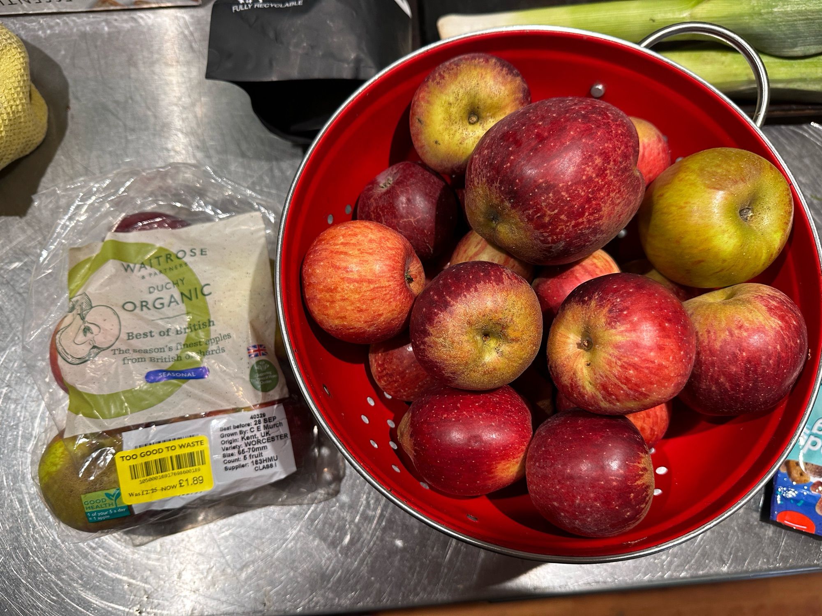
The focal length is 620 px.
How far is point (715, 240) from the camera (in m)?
0.27
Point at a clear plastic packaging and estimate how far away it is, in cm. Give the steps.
Position in the image: (164, 358)
Endpoints: (131, 171), (194, 522)
Apparent span = sqrt((194 - 131)^2 + (522 - 171)^2) = 357 px
Actual span: about 19.5 cm
Depth = focal length * actual span / apparent span = 620 * 19.5 / 357 = 33.9 cm
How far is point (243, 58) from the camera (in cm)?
33.8
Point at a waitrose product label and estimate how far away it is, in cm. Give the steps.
Position in the image: (168, 324)
Endpoints: (65, 382), (270, 268)
Apparent span = sqrt((270 - 65)^2 + (382 - 268)^2) = 235 px
Actual span: about 12.8 cm
Depth = focal length * actual span / apparent span = 620 * 12.8 / 235 = 33.8 cm
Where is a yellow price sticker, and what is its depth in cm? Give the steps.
Position in the image: (164, 470)
Endpoints: (119, 479), (210, 460)
Apparent span = sqrt((210 - 119)^2 + (479 - 460)^2) = 93 px
Actual span: about 4.9 cm
Depth = focal length * actual span / apparent span = 620 * 4.9 / 93 = 32.7 cm
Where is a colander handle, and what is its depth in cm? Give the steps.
Position in the image: (730, 41)
Endpoints: (672, 24), (769, 87)
Apparent span = sqrt((769 - 672)^2 + (87 - 24)^2) = 116 px
Actual span: about 5.5 cm
Depth = focal length * actual span / apparent span = 620 * 5.5 / 116 = 29.4 cm
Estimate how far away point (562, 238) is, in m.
0.26
